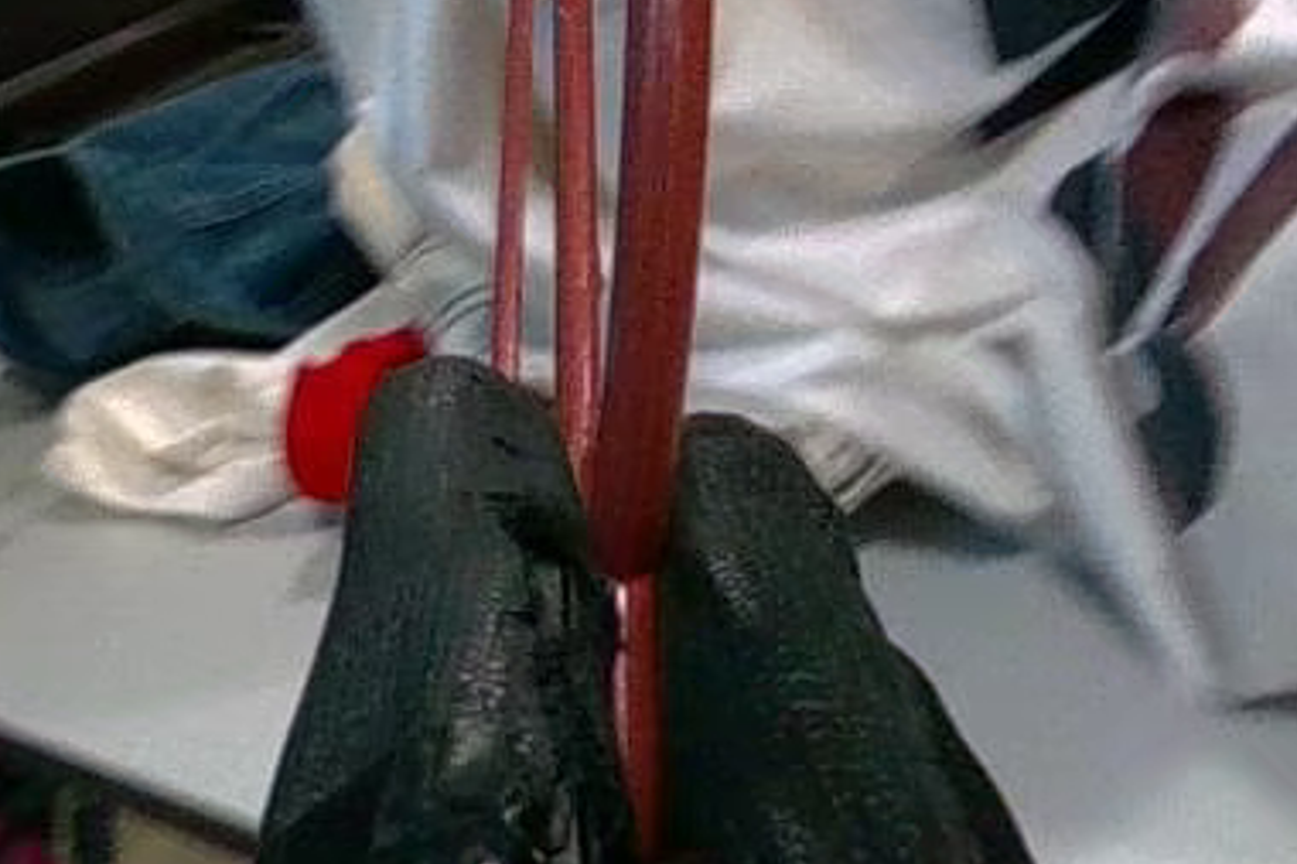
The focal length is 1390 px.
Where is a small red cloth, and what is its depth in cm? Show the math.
Position in the image: (329, 397)
Endpoints: (297, 482), (376, 335)
Apparent span = √((376 − 297)² + (482 − 335)²) = 167 px
Actual span ≈ 5.1 cm
Distance from the camera = focal length × actual span / apparent span = 1390 × 5.1 / 167 = 42.4 cm
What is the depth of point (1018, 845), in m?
0.063
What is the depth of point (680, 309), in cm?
7.5
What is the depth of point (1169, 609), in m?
0.264
